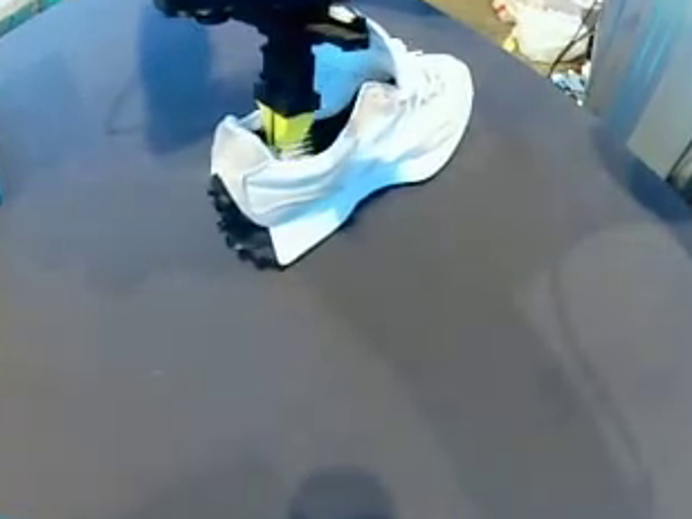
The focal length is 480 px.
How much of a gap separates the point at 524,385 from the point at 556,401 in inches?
1.08

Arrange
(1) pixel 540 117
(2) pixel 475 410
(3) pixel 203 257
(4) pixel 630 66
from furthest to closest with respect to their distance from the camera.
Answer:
(4) pixel 630 66 → (1) pixel 540 117 → (3) pixel 203 257 → (2) pixel 475 410

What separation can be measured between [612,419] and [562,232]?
17.3 centimetres

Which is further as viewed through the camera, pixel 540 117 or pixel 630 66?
pixel 630 66

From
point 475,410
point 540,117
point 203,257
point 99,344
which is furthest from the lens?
point 540,117

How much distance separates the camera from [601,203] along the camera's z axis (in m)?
0.424

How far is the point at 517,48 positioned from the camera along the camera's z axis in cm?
190.7

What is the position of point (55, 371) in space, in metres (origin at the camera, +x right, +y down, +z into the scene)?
(-0.248, 0.082, 0.342)

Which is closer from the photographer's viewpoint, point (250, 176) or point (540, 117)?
point (250, 176)

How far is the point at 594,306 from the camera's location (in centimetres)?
36.1

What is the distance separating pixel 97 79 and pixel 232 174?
431 millimetres

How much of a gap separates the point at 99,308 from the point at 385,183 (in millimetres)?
270

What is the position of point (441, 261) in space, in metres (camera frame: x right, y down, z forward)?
(0.078, 0.000, 0.386)

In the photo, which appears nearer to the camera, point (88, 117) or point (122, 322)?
point (122, 322)

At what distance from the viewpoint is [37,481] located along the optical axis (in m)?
0.289

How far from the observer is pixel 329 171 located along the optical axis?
345mm

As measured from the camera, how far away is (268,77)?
0.986 ft

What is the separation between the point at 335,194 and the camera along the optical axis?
374 millimetres

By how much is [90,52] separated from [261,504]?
714mm

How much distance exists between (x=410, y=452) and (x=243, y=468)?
11.6 cm

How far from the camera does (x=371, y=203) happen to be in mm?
421

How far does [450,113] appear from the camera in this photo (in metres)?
0.422

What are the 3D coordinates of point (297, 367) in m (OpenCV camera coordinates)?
(-0.035, 0.078, 0.338)
